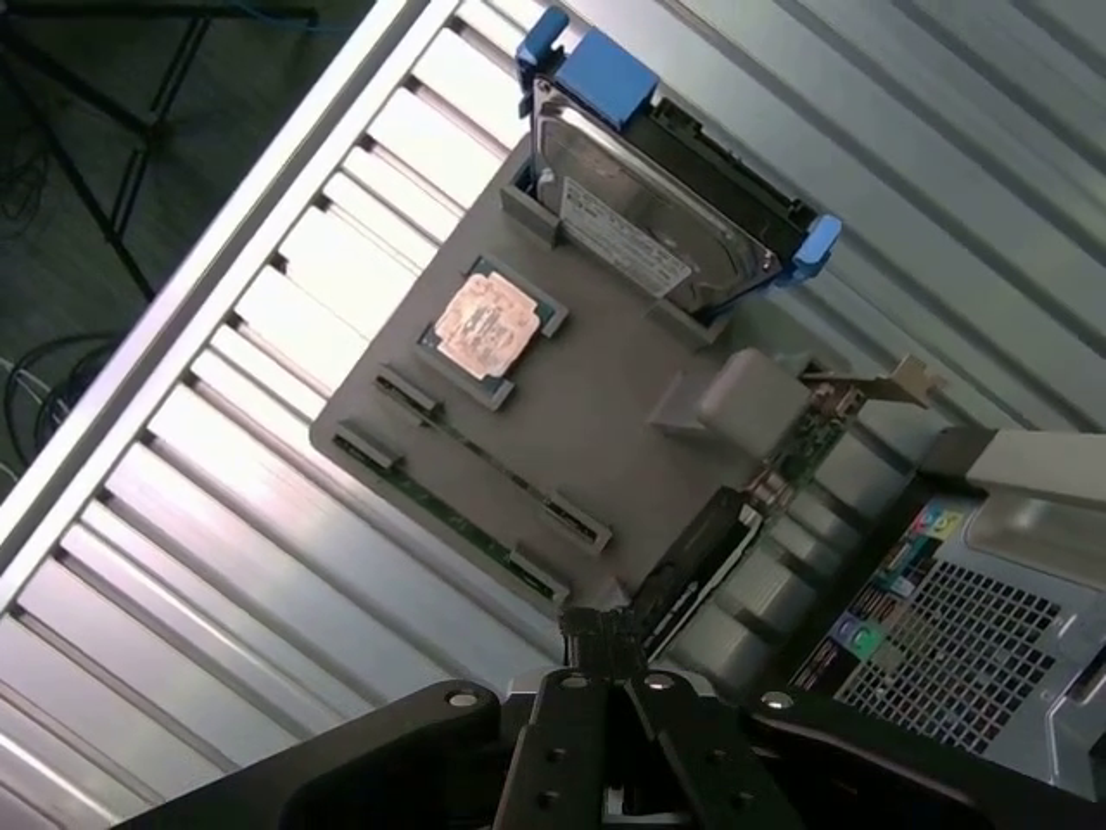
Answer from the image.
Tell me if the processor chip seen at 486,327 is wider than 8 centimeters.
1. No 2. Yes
1
